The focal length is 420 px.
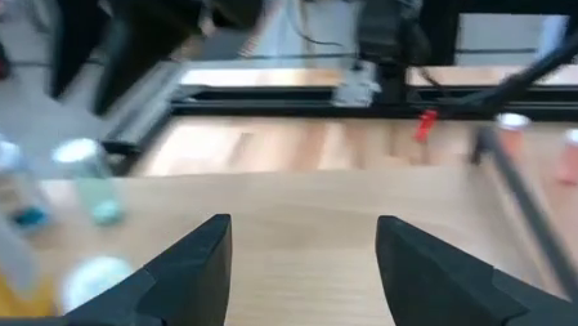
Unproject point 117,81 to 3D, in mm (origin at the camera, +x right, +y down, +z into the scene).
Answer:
(-96, -45, 228)

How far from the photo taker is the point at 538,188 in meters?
0.490

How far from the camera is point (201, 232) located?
93mm

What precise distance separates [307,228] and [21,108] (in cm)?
316.1

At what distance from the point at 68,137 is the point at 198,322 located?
8.809ft

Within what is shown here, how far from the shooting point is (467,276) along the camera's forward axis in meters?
0.073

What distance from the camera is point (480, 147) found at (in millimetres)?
291

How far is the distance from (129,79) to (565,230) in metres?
0.442

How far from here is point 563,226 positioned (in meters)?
0.443

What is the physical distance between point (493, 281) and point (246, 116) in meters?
0.632

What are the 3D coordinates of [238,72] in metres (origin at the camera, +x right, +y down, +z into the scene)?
(-0.101, -0.179, 0.823)

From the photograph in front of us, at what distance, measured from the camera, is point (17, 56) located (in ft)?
11.777

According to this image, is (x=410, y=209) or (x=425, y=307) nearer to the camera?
(x=425, y=307)

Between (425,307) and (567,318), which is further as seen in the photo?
(425,307)

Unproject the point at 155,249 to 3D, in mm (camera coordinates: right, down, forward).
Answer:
(-88, 56, 268)

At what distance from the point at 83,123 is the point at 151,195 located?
99.28 inches

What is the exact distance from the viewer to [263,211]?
286 mm

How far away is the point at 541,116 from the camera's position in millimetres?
590

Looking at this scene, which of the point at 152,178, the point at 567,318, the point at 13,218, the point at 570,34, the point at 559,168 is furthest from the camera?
the point at 570,34

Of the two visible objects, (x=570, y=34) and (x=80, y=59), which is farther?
(x=570, y=34)

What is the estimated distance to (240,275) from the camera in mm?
246

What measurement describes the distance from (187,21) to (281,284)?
0.520 ft

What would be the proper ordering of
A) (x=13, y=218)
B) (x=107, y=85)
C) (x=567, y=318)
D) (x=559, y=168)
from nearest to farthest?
(x=567, y=318) → (x=107, y=85) → (x=13, y=218) → (x=559, y=168)
